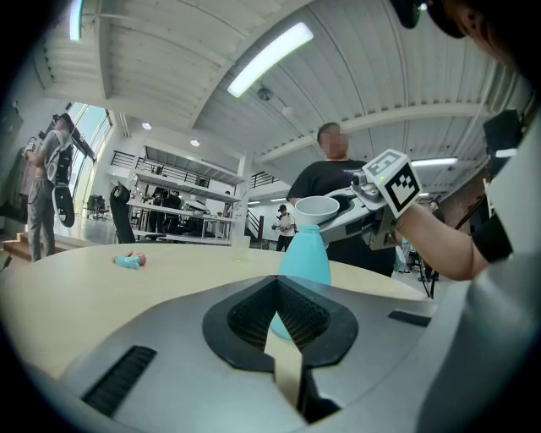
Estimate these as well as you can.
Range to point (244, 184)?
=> 2.69m
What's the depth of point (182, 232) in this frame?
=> 2.33m
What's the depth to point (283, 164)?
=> 3.73m
